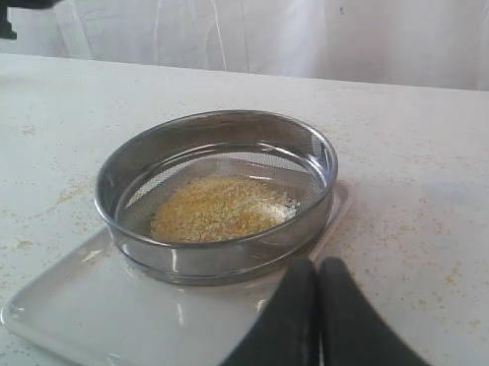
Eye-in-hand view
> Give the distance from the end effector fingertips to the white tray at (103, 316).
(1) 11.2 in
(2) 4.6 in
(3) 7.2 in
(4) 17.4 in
1
